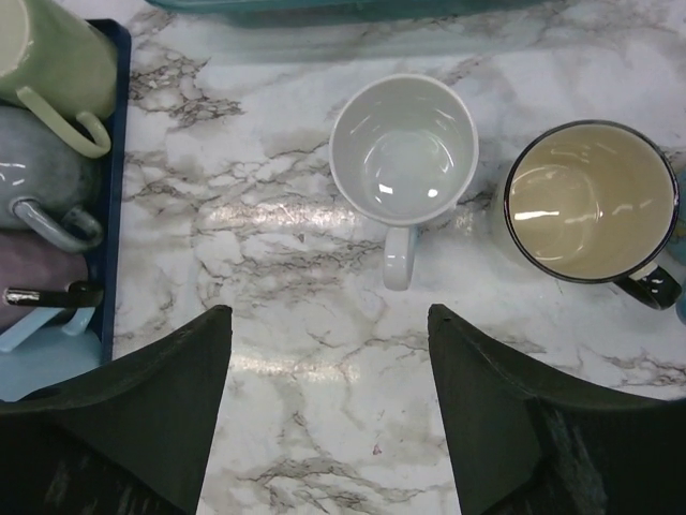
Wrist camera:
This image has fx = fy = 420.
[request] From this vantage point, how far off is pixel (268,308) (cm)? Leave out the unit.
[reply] 35.5
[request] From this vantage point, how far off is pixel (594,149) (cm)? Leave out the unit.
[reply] 24.6
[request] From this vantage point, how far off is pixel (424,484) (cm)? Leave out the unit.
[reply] 33.4
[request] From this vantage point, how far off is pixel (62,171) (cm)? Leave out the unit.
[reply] 32.7
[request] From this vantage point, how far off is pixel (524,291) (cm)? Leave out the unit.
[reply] 31.6
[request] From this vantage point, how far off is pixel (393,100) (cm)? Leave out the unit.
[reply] 26.8
